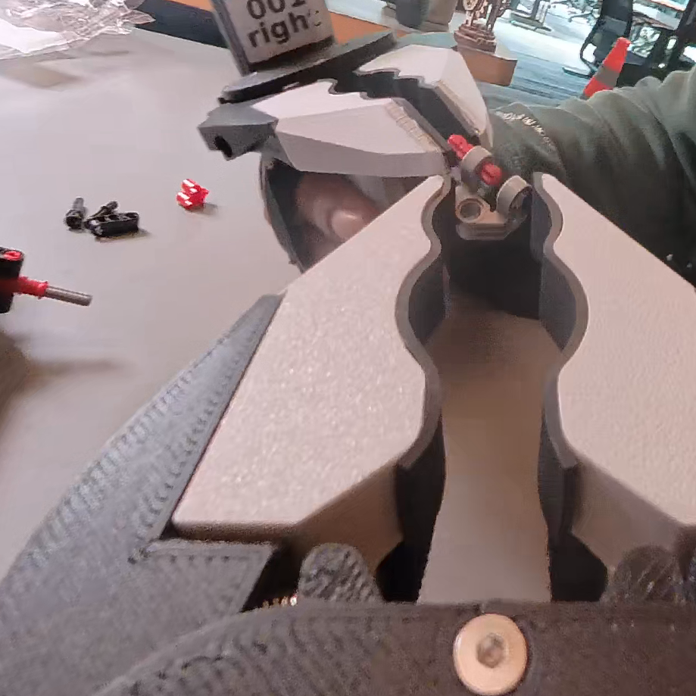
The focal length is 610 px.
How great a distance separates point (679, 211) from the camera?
360 millimetres

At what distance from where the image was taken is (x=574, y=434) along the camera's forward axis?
0.072 metres

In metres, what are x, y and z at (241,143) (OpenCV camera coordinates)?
(-0.031, -0.067, 0.198)

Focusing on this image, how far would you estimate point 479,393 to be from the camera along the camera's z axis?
289mm

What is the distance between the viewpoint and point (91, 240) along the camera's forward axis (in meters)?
0.336

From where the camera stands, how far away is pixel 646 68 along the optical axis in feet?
10.401

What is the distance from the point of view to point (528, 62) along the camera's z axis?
13.746ft

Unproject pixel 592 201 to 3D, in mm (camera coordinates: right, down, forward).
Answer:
(156, -94, 353)

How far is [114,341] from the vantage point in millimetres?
283

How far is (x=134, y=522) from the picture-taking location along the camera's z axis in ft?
0.247

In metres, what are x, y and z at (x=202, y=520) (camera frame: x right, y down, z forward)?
(-0.013, 0.017, 0.074)

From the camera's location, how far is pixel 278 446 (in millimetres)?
79
